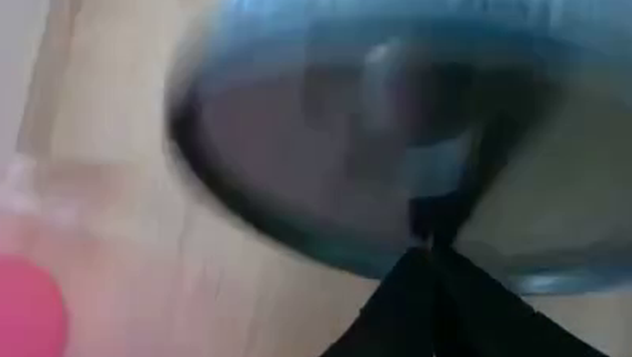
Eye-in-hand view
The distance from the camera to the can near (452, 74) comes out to 3.2 inches.
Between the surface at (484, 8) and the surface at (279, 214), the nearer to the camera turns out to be the surface at (484, 8).
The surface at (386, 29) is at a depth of 2.9 inches.
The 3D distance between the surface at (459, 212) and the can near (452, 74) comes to 1.4 inches.
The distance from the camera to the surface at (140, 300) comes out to 5.8 inches.
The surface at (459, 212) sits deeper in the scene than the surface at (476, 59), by 1.1 inches.
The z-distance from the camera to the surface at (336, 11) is 2.8 inches.
